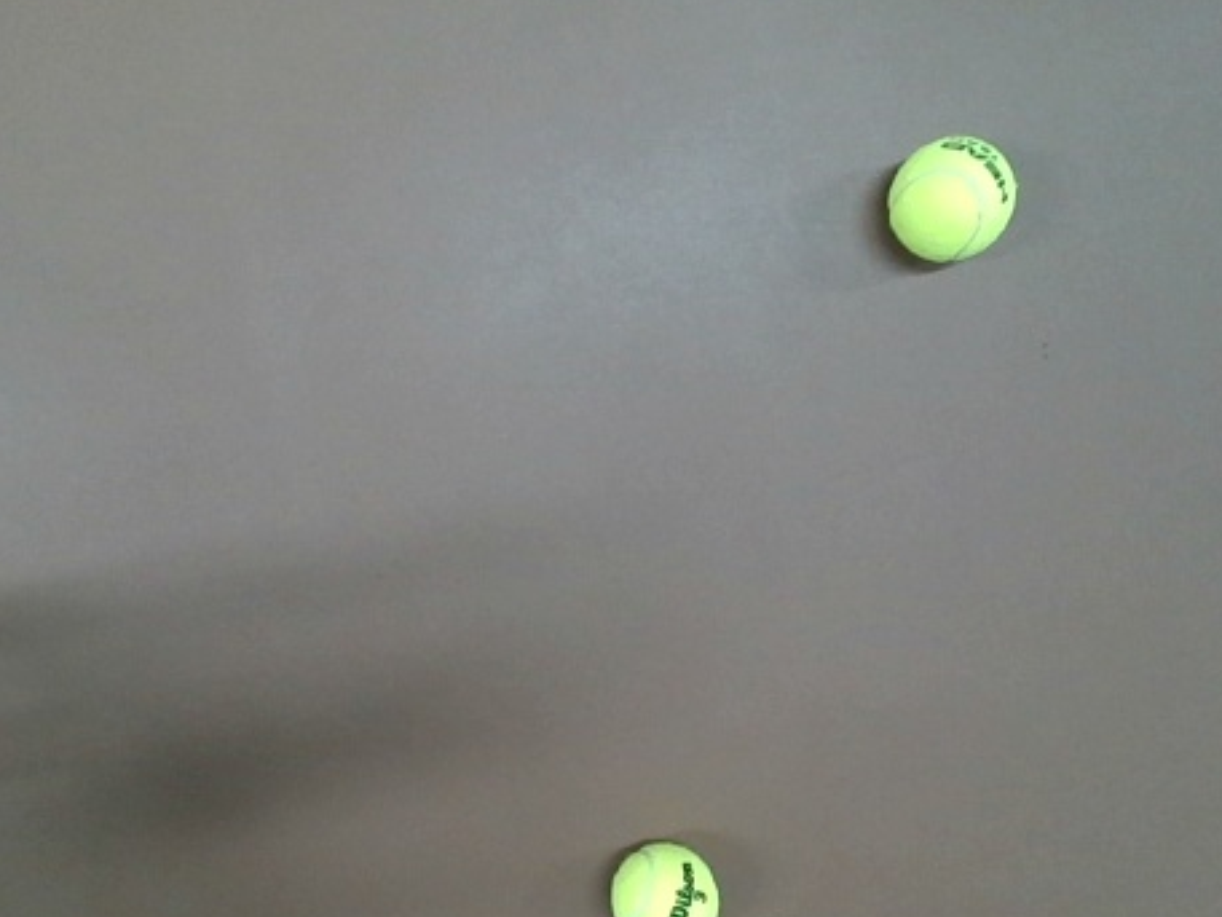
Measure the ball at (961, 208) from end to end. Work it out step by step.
Physical size ≈ 6.3 cm
Opposite edges: (911, 158), (993, 240)
Size in pixels = √((993 - 911)² + (240 - 158)²) = 116 px
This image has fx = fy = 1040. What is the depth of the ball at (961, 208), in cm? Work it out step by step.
Distance = focal length · physical size / size in pixels = 1040 · 6.3 / 116 = 56.5 cm
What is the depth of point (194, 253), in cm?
61.5
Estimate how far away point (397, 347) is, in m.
0.627
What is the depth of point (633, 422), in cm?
63.7
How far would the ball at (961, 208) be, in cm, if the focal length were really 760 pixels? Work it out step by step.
Distance = focal length · physical size / size in pixels = 760 · 6.3 / 116 = 41.3 cm
